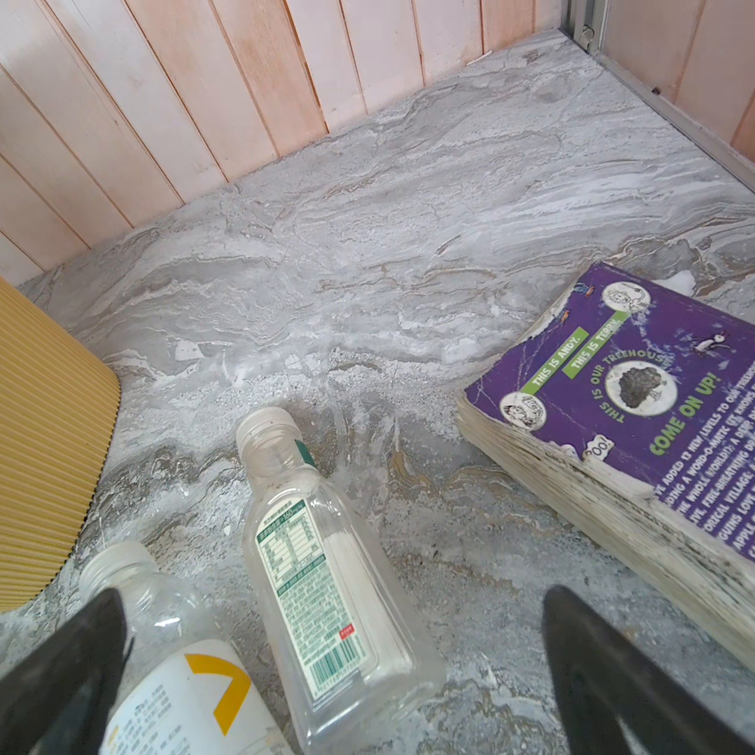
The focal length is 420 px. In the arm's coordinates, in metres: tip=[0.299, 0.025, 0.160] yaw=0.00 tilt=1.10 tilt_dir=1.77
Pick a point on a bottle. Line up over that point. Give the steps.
Bottle: at (358, 662)
Where the gripper would land: (412, 637)
Gap right in the image ≈ -0.019 m
Gap up in the image ≈ -0.008 m
Image right, in the arm's axes = (cos(yaw), sin(yaw)) = (cos(0.00), sin(0.00)) = (1.000, 0.000)
Image up, in the arm's axes = (-sin(yaw), cos(yaw)) = (0.000, 1.000)
Move = gap right × image right + gap up × image up = -0.019 × (1.000, 0.000) + (-0.008) × (0.000, 1.000) = (-0.019, -0.008) m
New position = tip + move = (0.299, 0.025) + (-0.019, -0.008) = (0.280, 0.017) m
Distance to move = √((-0.019)² + (-0.008)²) = 0.021 m
Already lined up (within 0.02 m)? 0.021 ≥ 0.02, so no
